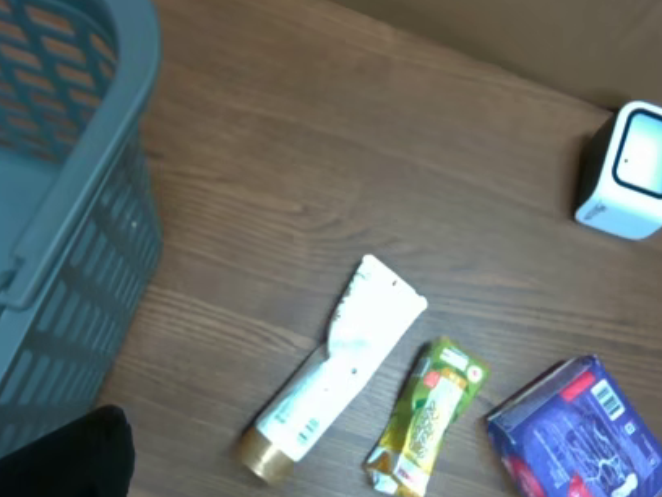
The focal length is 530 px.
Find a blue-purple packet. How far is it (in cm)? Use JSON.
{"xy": [586, 460], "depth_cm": 45.0}
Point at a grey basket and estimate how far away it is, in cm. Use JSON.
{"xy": [20, 237], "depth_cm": 20.7}
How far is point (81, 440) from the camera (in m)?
0.081
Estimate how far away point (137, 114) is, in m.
0.238
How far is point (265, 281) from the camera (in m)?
0.499
